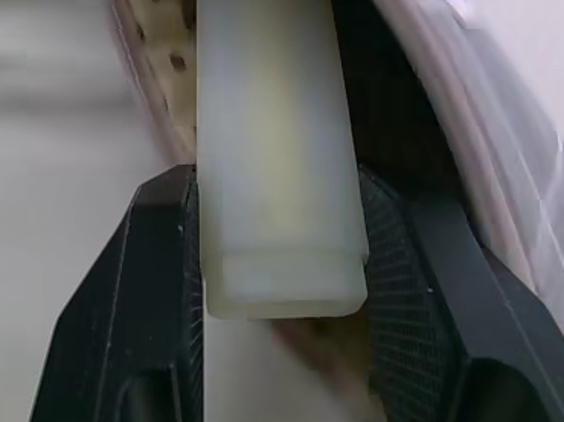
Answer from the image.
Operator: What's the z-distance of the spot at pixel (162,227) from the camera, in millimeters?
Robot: Approximately 72 mm.
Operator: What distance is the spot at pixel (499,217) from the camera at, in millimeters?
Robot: 80 mm from the camera.
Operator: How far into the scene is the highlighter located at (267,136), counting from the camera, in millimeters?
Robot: I'd say 88 mm.
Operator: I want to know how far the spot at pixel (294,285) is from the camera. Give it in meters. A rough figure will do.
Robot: Looks like 0.08 m.
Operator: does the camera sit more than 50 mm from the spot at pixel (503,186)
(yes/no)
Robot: yes
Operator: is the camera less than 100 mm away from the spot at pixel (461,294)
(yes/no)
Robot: yes
